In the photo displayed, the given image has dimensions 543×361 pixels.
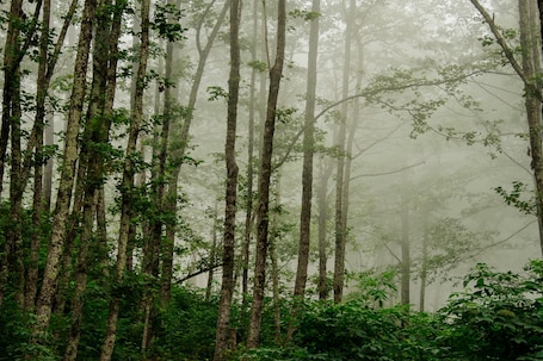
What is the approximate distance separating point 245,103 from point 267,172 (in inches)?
338

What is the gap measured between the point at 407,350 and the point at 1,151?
7603 millimetres

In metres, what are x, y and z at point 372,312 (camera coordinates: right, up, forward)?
(1.50, -1.96, 8.03)

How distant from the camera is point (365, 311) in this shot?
8009mm

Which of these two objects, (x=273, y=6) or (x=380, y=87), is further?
(x=273, y=6)

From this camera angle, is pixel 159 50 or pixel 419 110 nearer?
pixel 159 50

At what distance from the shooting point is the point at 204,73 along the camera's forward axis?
3723 cm

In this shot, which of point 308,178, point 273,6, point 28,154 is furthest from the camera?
point 273,6

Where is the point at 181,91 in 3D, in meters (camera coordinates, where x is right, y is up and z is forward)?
(-4.97, 4.99, 30.78)

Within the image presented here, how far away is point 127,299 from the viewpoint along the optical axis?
990 centimetres

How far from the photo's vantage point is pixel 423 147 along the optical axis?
110ft

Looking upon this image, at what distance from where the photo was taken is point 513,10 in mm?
30106

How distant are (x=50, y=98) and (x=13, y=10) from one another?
1.81 metres

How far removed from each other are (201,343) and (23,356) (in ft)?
21.5

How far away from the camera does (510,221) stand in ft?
138

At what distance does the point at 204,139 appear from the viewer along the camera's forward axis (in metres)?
35.9

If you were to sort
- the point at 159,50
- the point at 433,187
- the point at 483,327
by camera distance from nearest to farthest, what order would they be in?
the point at 483,327, the point at 159,50, the point at 433,187

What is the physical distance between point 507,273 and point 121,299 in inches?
251

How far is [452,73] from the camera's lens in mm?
16338

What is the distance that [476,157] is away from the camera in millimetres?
36597

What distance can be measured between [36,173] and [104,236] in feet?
7.71

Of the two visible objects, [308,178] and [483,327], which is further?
[308,178]

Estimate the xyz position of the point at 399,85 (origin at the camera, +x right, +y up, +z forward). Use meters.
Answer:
(4.02, 3.01, 17.03)
